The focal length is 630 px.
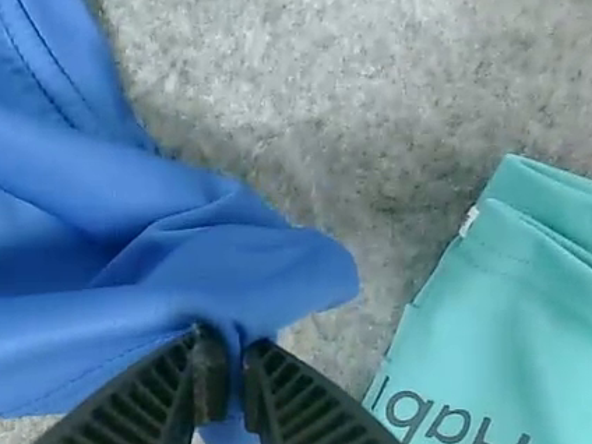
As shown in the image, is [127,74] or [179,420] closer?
[179,420]

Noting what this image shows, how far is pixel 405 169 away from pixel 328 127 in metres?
0.031

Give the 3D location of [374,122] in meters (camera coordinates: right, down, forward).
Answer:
(0.027, -0.034, 0.218)

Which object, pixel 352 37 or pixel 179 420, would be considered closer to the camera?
pixel 179 420

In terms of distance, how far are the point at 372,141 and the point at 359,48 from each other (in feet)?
0.102

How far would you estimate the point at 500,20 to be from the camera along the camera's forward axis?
222mm

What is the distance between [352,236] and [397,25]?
7.2 centimetres

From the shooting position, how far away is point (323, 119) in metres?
0.215

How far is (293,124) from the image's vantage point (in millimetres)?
213

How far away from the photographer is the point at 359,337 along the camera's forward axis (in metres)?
0.225

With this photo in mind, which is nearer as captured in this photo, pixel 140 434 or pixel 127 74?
pixel 140 434

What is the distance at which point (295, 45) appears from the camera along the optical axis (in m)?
0.211

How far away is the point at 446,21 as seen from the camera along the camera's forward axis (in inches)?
8.61

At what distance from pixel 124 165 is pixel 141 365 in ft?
0.266

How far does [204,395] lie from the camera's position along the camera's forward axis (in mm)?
118

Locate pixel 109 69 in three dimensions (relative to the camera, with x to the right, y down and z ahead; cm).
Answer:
(-5.9, -4.8, 19.9)

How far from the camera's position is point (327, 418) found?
0.103 meters

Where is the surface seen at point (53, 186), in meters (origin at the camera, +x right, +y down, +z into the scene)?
(-0.070, -0.010, 0.179)

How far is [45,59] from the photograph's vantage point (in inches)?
7.37

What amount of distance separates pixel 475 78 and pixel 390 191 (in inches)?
1.88
